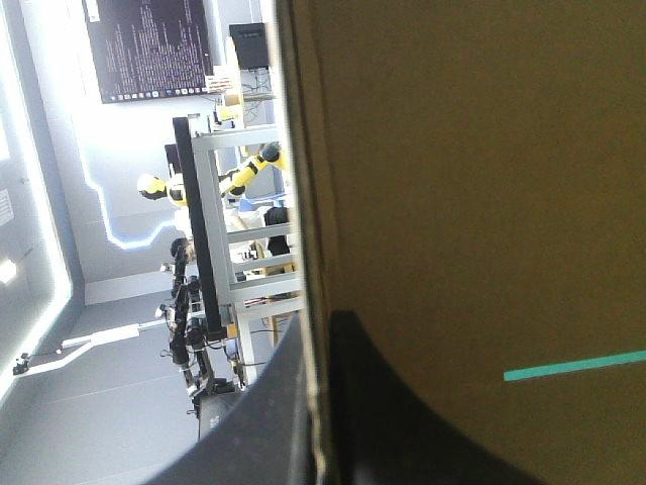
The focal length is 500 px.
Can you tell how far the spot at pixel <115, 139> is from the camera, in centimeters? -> Approx. 504.1 centimeters.
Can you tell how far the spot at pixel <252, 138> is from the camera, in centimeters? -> Approx. 203.5 centimeters.
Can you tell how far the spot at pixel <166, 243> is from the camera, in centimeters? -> Approx. 536.4 centimeters.
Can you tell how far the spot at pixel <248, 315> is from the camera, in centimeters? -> Approx. 217.7 centimeters.
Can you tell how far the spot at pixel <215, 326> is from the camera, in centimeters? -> Approx. 207.5 centimeters.
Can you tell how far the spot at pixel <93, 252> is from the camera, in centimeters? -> Approx. 525.5 centimeters.
